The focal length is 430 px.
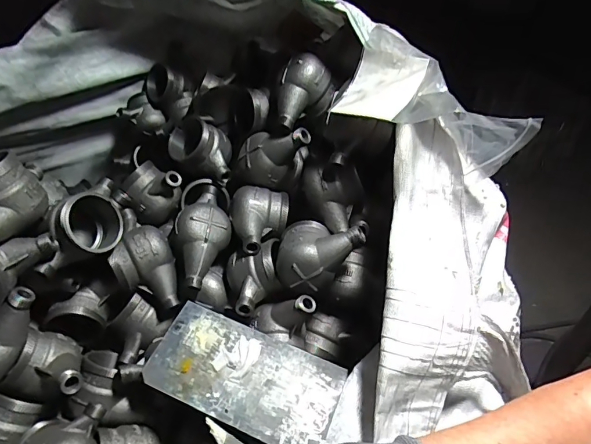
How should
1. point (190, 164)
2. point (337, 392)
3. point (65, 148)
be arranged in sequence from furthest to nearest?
point (65, 148) > point (190, 164) > point (337, 392)

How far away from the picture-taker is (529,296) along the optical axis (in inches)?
56.52

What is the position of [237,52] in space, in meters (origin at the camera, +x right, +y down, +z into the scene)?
(-0.109, -0.316, 0.809)

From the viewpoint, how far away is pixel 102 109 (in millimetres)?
857

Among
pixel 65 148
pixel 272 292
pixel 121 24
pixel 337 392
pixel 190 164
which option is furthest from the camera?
pixel 65 148

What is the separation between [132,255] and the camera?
1.924 ft

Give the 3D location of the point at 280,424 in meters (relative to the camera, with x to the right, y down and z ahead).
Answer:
(-0.018, 0.241, 0.518)

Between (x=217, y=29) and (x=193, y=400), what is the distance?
1.955ft

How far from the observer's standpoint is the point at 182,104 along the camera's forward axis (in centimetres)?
82.9

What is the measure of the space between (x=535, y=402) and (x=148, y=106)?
77.3 centimetres

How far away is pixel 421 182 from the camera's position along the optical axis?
21.73 inches

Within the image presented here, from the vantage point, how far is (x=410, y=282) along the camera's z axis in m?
0.501

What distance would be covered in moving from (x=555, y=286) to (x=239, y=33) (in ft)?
4.036

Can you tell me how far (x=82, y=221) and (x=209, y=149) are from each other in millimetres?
211

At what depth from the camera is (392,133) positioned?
546 mm

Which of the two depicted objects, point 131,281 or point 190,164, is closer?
point 131,281

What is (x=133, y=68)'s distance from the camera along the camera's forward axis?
80.7cm

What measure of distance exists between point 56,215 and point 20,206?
0.135 ft

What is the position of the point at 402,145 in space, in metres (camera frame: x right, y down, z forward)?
(0.136, -0.097, 0.552)

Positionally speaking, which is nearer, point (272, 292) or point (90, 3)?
point (272, 292)

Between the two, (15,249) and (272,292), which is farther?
(272,292)

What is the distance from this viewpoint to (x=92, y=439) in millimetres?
531

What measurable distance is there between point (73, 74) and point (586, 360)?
1.478 meters
